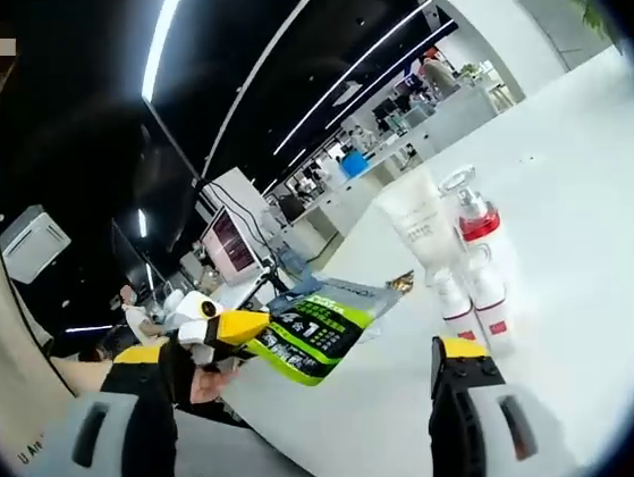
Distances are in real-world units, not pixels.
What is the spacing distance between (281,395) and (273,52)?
11.032ft

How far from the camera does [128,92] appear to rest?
1.29 metres

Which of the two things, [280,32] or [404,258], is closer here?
[404,258]

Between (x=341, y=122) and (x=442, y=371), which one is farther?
(x=341, y=122)

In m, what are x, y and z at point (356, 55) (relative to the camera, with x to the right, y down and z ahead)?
(0.779, -3.292, 3.338)

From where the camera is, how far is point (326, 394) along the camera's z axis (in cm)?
29.3

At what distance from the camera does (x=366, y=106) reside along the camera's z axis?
4.75 meters

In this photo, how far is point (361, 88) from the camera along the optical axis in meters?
4.68

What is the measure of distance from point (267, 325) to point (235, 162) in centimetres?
498.9

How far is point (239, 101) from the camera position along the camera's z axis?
288.5 centimetres

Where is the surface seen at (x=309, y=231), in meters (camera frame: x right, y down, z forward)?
(-0.126, -0.118, 3.805)

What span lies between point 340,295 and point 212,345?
12.2cm

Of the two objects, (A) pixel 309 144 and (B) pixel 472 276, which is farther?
(A) pixel 309 144

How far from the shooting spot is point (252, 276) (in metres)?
0.74

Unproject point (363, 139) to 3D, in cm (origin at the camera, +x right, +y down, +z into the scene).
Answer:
(107.8, -224.1, 502.4)

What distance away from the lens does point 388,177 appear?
9.361ft

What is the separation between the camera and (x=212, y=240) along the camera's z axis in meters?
0.84

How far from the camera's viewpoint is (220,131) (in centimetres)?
324.5

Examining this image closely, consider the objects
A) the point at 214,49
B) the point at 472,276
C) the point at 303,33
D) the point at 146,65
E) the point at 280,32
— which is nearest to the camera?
the point at 472,276

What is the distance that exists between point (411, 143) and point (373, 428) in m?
2.44

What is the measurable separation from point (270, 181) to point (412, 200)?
544.9 cm

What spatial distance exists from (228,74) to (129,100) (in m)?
1.26

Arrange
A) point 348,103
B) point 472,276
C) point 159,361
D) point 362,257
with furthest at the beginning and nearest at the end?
point 348,103, point 362,257, point 472,276, point 159,361
